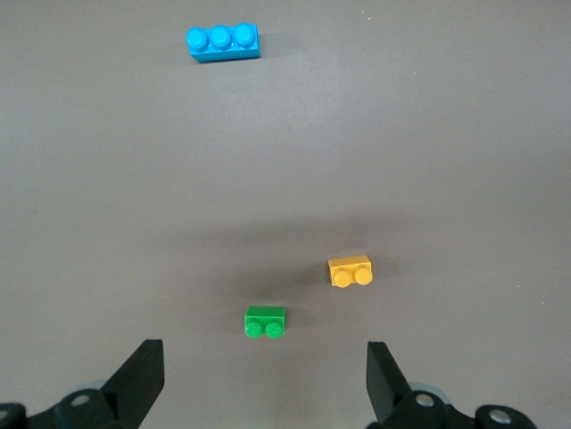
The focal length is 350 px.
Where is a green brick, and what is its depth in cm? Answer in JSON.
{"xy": [265, 322], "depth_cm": 54.4}
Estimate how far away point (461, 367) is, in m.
0.60
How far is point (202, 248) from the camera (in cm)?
55.8
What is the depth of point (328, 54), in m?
0.50
